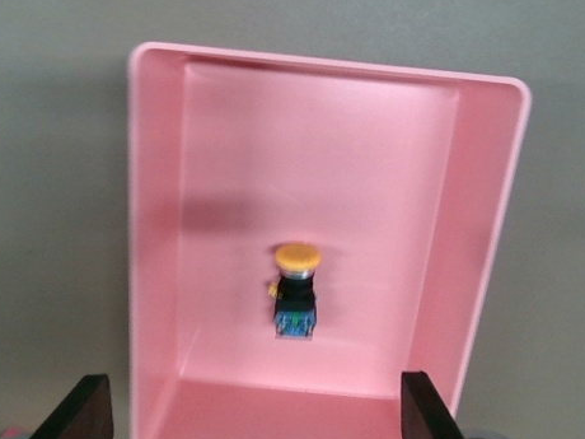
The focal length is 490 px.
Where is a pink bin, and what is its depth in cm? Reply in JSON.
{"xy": [378, 164], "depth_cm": 40.9}
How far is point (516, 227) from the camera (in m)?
0.421
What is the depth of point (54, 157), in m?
0.414
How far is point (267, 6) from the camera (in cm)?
37.3
